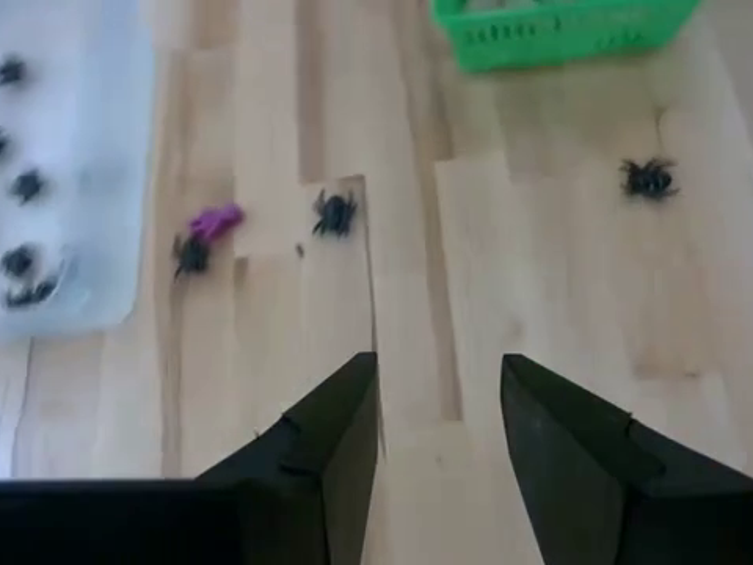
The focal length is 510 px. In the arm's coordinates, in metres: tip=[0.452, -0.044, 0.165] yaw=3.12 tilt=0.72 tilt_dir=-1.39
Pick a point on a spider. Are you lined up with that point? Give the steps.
Spider: at (650, 179)
Where the gripper would land, going straight down: (473, 433)
Offset right in the picture ≈ 0.106 m
Offset up in the picture ≈ 0.133 m
Picture right, in the arm's axes = (cos(yaw), sin(yaw)) = (cos(3.12), sin(3.12)) = (-1.000, 0.022)
Picture up, in the arm's axes = (-sin(yaw), cos(yaw)) = (-0.022, -1.000)
Move = offset right × picture right + offset up × picture up = 0.106 × (-1.000, 0.022) + 0.133 × (-0.022, -1.000) = (-0.109, -0.131) m
Goal = tip + move = (0.452, -0.044) + (-0.109, -0.131) = (0.343, -0.175) m
Distance to move = √((-0.109)² + (-0.131)²) = 0.170 m
Lined up (within 0.02 m)? 0.170 ≥ 0.02, so no
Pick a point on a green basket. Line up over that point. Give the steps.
Green basket: at (552, 32)
Where the gripper would land, going straight down: (473, 433)
Offset right in the picture ≈ 0.059 m
Offset up in the picture ≈ 0.215 m
Picture right, in the arm's axes = (cos(yaw), sin(yaw)) = (cos(3.12), sin(3.12)) = (-1.000, 0.022)
Picture up, in the arm's axes = (-sin(yaw), cos(yaw)) = (-0.022, -1.000)
Move = offset right × picture right + offset up × picture up = 0.059 × (-1.000, 0.022) + 0.215 × (-0.022, -1.000) = (-0.064, -0.214) m
Goal = tip + move = (0.452, -0.044) + (-0.064, -0.214) = (0.388, -0.258) m
Distance to move = √((-0.064)² + (-0.214)²) = 0.223 m
Already lined up (within 0.02 m)? 0.223 ≥ 0.02, so no
